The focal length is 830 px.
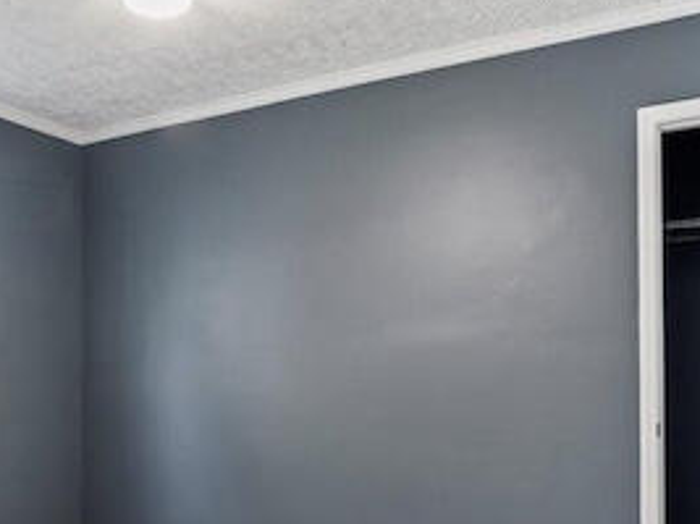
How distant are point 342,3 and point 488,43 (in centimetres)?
74

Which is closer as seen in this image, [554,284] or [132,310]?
[554,284]

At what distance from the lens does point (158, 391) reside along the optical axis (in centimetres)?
432

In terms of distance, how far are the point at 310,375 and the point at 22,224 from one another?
173cm

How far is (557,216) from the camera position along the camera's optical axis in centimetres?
357

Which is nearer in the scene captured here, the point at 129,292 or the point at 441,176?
the point at 441,176

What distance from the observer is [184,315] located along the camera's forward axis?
431 cm

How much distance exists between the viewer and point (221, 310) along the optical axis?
4.22m

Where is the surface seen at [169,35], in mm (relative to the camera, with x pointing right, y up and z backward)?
(-750, 910, -3466)

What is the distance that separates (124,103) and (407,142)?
1.46 m

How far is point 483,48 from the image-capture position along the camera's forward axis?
12.3 feet

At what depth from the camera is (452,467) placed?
362cm

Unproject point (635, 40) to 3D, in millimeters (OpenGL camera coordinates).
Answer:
(1058, 818, -3543)

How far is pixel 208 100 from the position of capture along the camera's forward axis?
14.1ft

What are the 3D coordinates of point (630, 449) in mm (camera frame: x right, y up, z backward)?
(1055, -732, -3325)

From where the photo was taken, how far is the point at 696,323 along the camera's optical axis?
436 centimetres

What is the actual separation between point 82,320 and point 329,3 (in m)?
2.33

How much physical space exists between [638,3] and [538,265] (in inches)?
39.9

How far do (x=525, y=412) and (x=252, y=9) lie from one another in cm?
193

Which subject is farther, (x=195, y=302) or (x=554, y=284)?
(x=195, y=302)

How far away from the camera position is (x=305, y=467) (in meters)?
3.92
